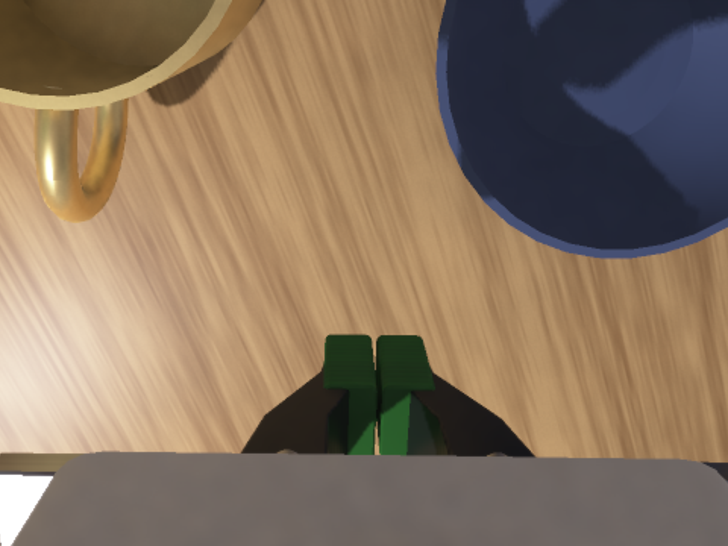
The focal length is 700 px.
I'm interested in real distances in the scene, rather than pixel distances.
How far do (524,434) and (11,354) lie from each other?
20.8 cm

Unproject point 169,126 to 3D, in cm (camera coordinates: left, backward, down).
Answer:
(6.7, -24.2, -5.1)

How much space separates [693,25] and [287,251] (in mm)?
159

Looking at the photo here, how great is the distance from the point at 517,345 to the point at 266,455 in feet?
0.619

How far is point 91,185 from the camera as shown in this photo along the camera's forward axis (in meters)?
0.200

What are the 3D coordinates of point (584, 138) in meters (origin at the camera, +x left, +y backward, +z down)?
(-0.077, -0.248, -0.047)

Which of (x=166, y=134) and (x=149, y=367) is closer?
(x=166, y=134)

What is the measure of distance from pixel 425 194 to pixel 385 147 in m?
0.023

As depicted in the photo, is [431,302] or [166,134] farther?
[431,302]

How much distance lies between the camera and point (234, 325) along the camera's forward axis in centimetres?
27.0

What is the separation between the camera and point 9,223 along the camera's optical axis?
0.250m

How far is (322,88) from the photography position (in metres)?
0.241

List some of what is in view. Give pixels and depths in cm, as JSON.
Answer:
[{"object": "bowl", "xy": [631, 112], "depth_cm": 24.7}]

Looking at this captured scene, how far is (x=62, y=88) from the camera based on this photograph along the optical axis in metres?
0.165

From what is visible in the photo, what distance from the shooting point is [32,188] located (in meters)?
0.246

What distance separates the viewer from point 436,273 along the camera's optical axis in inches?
10.54

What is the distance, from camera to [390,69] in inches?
9.44
